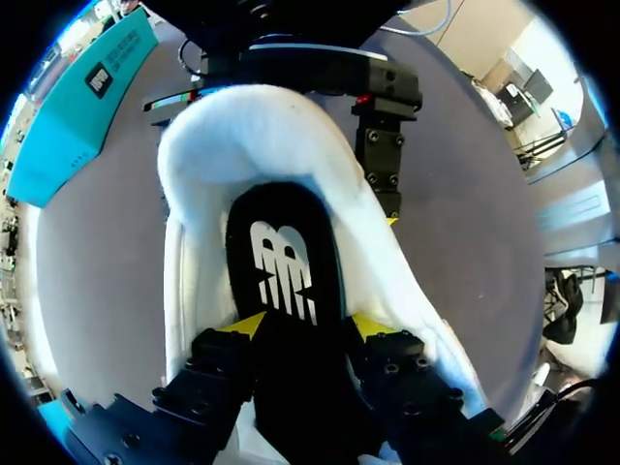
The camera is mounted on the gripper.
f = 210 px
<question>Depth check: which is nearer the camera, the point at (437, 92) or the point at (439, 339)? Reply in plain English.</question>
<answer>The point at (437, 92) and the point at (439, 339) differ in depth, and the closer of them is the point at (439, 339).</answer>
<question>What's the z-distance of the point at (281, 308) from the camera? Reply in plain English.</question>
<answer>The point at (281, 308) lies at roughly 9.9 cm from the camera.</answer>
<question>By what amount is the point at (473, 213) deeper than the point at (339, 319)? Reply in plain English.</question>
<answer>From the camera, the point at (473, 213) is more distant than the point at (339, 319) by 6.5 cm.</answer>
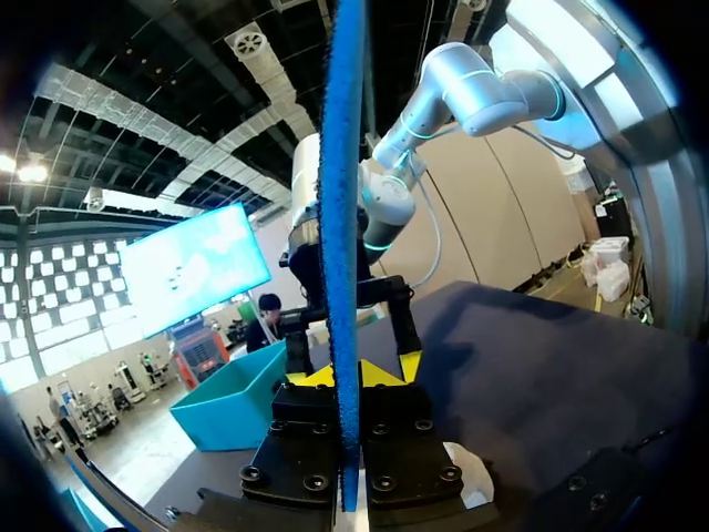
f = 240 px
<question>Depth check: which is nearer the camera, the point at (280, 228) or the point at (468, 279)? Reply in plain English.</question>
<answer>The point at (280, 228) and the point at (468, 279) differ in depth, and the closer of them is the point at (468, 279).</answer>
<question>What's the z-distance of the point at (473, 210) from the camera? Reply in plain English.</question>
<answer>The point at (473, 210) lies at roughly 198.3 cm from the camera.</answer>
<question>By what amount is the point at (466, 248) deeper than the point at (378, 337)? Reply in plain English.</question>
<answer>From the camera, the point at (466, 248) is more distant than the point at (378, 337) by 126.0 cm.</answer>
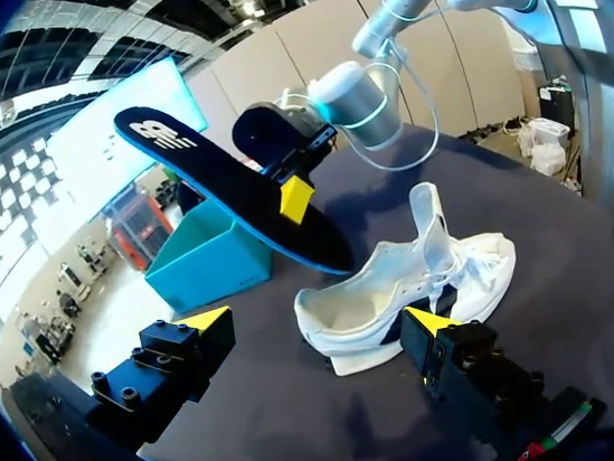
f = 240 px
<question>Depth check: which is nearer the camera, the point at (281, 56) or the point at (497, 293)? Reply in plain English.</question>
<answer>The point at (281, 56) and the point at (497, 293) differ in depth, and the closer of them is the point at (497, 293).</answer>
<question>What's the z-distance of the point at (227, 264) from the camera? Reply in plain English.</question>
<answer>The point at (227, 264) lies at roughly 46.6 cm from the camera.</answer>
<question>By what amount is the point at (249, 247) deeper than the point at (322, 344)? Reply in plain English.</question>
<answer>From the camera, the point at (249, 247) is more distant than the point at (322, 344) by 22.9 cm.</answer>
